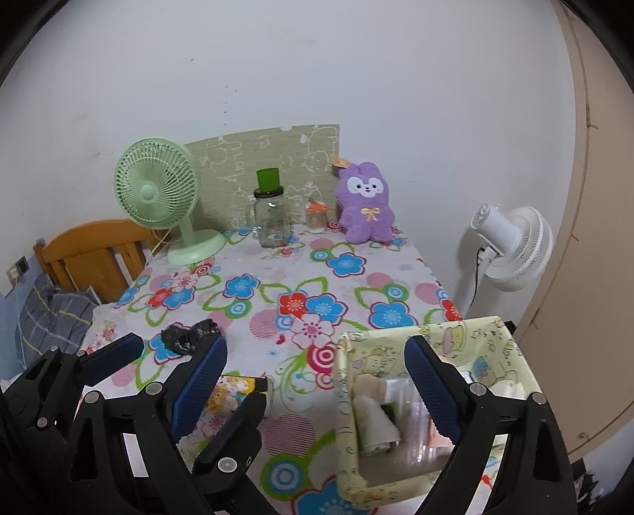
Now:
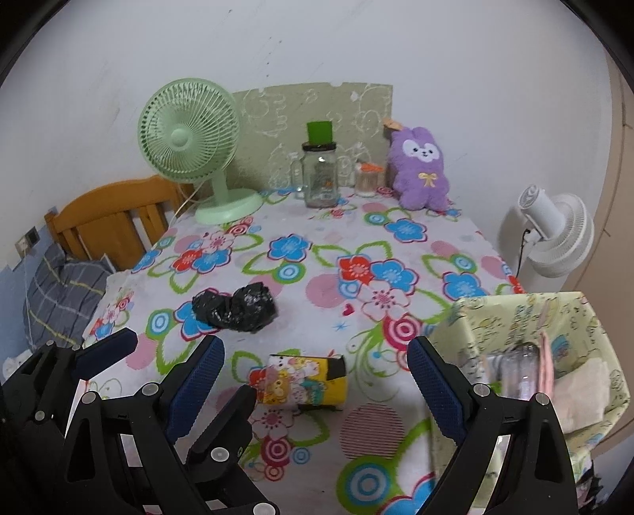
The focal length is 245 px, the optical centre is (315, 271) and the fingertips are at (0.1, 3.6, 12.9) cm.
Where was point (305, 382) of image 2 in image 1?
[237, 395]
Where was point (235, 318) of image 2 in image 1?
[192, 347]
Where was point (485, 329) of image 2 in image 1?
[380, 356]
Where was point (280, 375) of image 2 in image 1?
[220, 390]
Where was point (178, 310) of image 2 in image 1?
[151, 340]
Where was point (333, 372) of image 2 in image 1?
[258, 388]
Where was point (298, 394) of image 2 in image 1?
[231, 403]
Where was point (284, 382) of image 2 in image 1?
[222, 394]
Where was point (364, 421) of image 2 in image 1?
[284, 427]
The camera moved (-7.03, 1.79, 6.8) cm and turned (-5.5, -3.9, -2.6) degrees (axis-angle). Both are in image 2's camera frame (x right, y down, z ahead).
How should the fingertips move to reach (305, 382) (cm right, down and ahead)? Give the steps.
Match in image 1: (237, 395)
Lens distortion: too large to triangulate
Estimated depth ≈ 19.7 cm
Right of the camera ≈ -0.8 cm
Down from the camera ≈ 9.6 cm
Offset = (right, down, depth) - fingertips = (-0.8, 9.6, 19.7) - (0.1, 3.6, 12.9) = (-0.9, 6.0, 6.8) cm
Between the fingers? no
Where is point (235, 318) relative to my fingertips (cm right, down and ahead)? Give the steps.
Match in image 1: (192, 347)
Lens distortion: too large to triangulate
Estimated depth ≈ 26.3 cm
Right of the camera ≈ -8.9 cm
Down from the camera ≈ 5.3 cm
Offset = (right, down, depth) - fingertips = (-8.9, 5.3, 26.3) - (0.1, 3.6, 12.9) = (-9.0, 1.7, 13.4) cm
Between the fingers? no
